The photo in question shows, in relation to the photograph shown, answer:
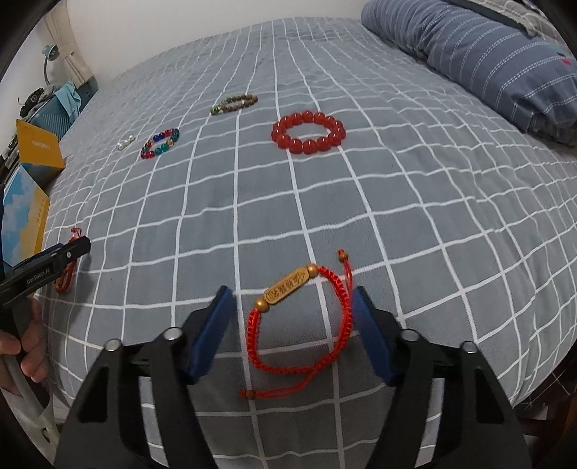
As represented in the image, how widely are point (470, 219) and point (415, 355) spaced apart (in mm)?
142

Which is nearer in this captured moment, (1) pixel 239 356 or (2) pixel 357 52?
(1) pixel 239 356

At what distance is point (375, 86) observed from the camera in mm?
278

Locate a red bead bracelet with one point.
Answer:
(308,131)

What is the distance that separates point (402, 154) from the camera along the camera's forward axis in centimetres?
18.4

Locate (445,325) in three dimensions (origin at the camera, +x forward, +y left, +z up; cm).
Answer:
(10.4, -9.2, -5.5)

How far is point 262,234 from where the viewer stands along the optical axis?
151 mm

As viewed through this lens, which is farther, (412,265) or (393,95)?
(393,95)

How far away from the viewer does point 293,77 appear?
33.1cm

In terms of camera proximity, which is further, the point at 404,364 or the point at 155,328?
the point at 155,328

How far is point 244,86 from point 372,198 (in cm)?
33.1

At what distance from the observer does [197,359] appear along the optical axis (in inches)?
2.53

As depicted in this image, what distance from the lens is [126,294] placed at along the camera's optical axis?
132 millimetres

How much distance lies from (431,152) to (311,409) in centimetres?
23.6

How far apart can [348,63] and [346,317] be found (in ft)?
1.70

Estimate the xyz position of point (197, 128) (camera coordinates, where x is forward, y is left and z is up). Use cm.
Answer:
(24.1, 12.4, 13.5)

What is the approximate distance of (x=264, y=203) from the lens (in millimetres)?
166

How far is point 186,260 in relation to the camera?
5.72 inches
